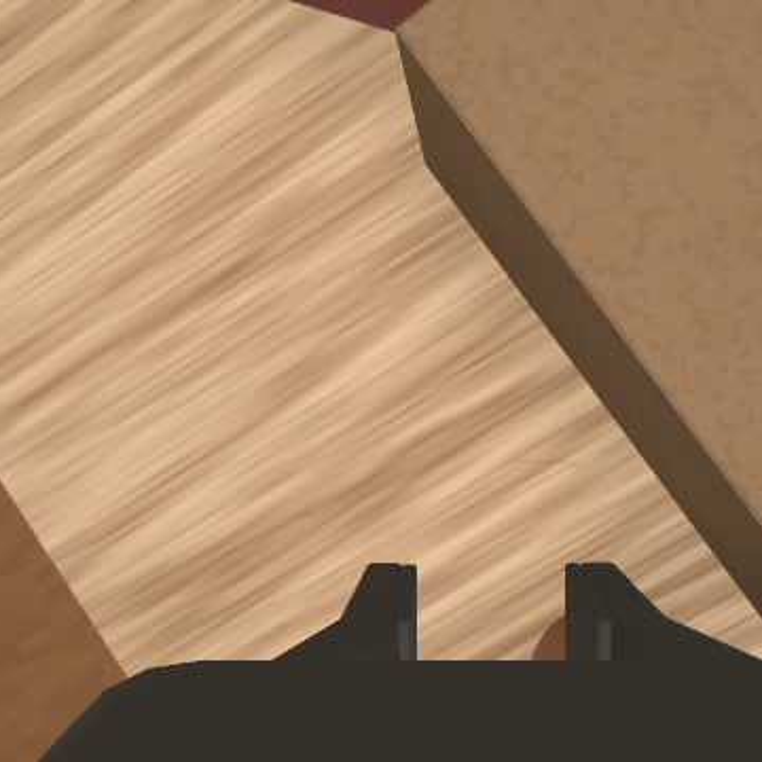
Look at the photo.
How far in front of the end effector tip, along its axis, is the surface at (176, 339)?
Around 96 millimeters forward.
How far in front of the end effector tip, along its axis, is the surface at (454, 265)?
Around 93 millimeters forward.
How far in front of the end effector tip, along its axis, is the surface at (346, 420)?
Around 93 millimeters forward.
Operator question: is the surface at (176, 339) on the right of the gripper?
No.
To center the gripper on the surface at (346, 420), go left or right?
Left, judging by the image.
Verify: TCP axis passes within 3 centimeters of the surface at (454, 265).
No.
